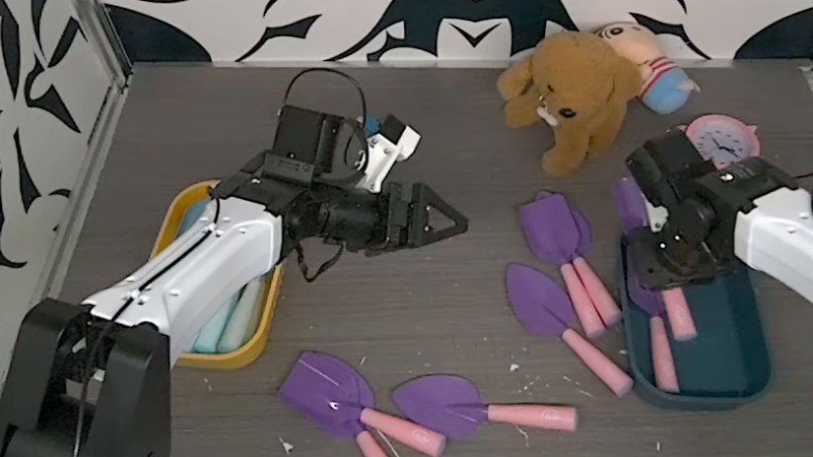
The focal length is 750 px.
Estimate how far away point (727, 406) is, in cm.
88.0
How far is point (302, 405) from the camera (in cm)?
86.9
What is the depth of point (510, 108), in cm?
114.7
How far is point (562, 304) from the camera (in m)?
0.958
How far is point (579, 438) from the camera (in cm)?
85.5
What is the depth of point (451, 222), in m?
0.799
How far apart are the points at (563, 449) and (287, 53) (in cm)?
75.4
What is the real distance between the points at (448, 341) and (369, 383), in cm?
11.2
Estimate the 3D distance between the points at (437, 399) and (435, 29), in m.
0.591
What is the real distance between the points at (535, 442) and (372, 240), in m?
0.315
